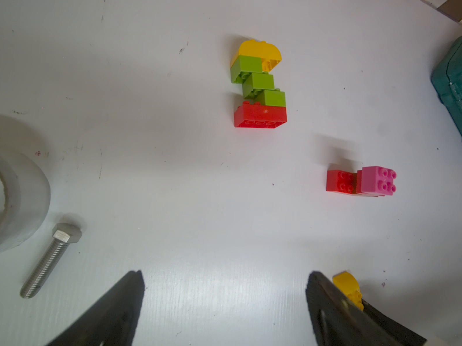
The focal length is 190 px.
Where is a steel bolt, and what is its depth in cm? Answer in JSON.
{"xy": [68, 234], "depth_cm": 18.2}
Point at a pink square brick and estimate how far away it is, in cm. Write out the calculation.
Pixel: (377, 177)
Edges: (361, 180), (393, 181)
Size in pixels = √((393 - 361)² + (181 - 180)²) = 32 px
Actual size ≈ 4.4 cm
Distance from the camera = focal length · actual size / size in pixels = 190 · 4.4 / 32 = 26.1 cm
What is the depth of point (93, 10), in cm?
22.2
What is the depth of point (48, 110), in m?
0.20
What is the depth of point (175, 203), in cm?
23.6
